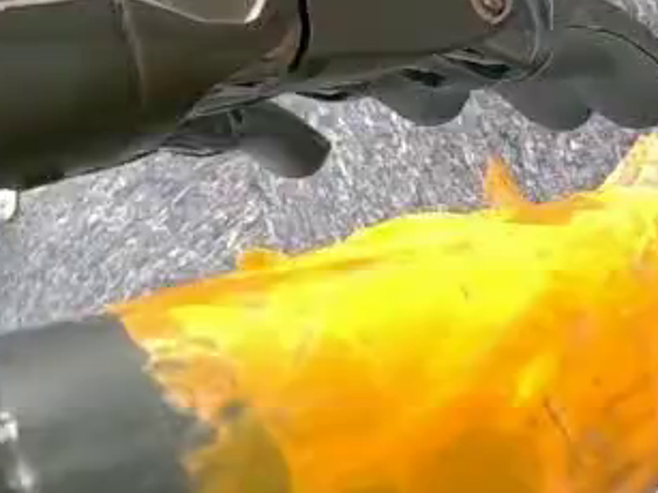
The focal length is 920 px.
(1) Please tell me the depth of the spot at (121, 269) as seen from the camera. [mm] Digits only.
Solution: 882
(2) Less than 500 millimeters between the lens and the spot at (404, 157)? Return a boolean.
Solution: False
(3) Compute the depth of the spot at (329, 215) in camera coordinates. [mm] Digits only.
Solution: 732
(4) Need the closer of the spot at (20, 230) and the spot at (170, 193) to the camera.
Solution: spot at (170, 193)
